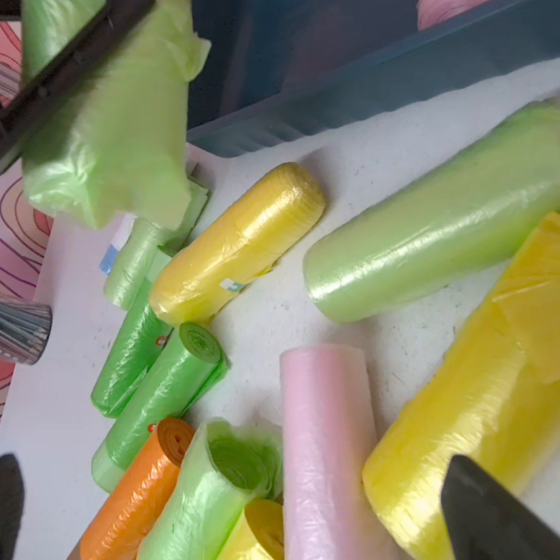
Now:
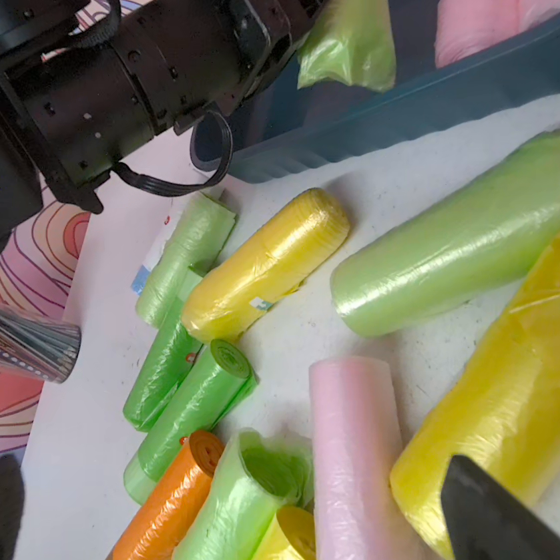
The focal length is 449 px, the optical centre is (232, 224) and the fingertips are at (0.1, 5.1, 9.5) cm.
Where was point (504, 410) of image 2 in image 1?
[485, 407]
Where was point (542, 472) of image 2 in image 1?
[524, 469]
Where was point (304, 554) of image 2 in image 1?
[272, 552]
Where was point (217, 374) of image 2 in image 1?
[186, 360]
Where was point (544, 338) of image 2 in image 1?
[529, 329]
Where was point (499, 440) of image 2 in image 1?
[478, 438]
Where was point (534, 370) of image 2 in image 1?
[518, 364]
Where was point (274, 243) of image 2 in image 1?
[245, 222]
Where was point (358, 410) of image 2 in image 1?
[330, 402]
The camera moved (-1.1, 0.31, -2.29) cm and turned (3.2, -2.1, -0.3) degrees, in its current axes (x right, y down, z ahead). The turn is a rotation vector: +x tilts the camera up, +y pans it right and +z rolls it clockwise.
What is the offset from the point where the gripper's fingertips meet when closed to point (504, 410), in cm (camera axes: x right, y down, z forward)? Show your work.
Match in image 1: (485, 407)
Lens distortion: small
Corrected for the turn = (485, 407) rotated by (-3.2, 2.1, 0.3) degrees = (513, 443)
Shift in y = 443 − 410 = 33 px
Pixels from centre = 443 − 224 = 219 px
Depth = (focal length × move down − pixels from centre × move ahead) ÷ shift = (449 × 0.31 − 219 × (-2.29)) ÷ 33 = (139.19 − (-501.51)) ÷ 33 = 640.7 ÷ 33 = 19.4 cm
Right of the camera ≈ 11.8 cm
Down from the camera ≈ 7.5 cm
From the fingertips = (right, down, depth) − fingertips = (11.8, 7.5, 19.4) − (0.1, 5.1, 9.5) = (11.7, 2.4, 9.9) cm
Is that point where the fingertips would close? no
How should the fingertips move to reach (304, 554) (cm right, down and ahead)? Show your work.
Match in image 1: (272, 552)
Lens distortion: small
Corrected for the turn = (272, 552) rotated by (-3.2, 2.1, 0.3) degrees = (289, 594)
Shift in y = 594 − 554 = 40 px
Pixels from centre = 594 − 224 = 370 px
Depth = (focal length × move down − pixels from centre × move ahead) ÷ shift = (449 × 0.31 − 370 × (-2.29)) ÷ 40 = (139.19 − (-847.3)) ÷ 40 = 986.49 ÷ 40 = 24.7 cm
Right of the camera ≈ 4.0 cm
Down from the camera ≈ 17.0 cm
From the fingertips = (right, down, depth) − fingertips = (4.0, 17.0, 24.7) − (0.1, 5.1, 9.5) = (3.9, 11.9, 15.2) cm
Is that point where the fingertips would close? no
